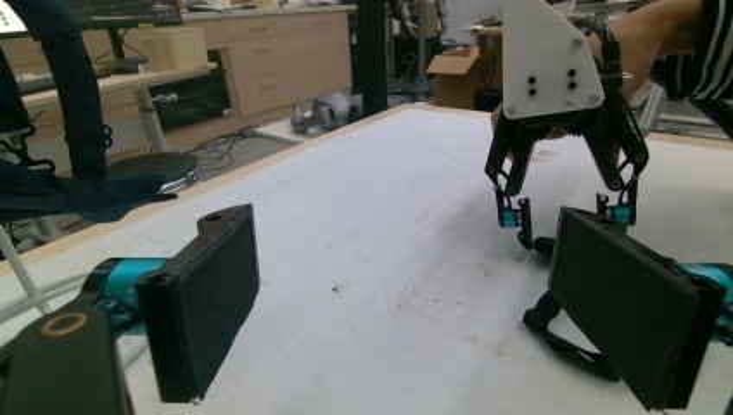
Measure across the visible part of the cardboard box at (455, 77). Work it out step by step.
Actual span ≈ 24.8 cm
Endpoints: (436, 77), (478, 77)
Span in the image = 478 − 436 = 42 px
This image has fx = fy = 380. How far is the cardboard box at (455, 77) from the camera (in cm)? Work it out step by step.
Distance from the camera = focal length × actual span / span in the image = 380 × 24.8 / 42 = 224.4 cm
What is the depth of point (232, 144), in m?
2.650
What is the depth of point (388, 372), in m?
0.214
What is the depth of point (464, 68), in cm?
218.1
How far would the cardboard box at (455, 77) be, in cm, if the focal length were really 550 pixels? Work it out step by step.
Distance from the camera = focal length × actual span / span in the image = 550 × 24.8 / 42 = 324.8 cm
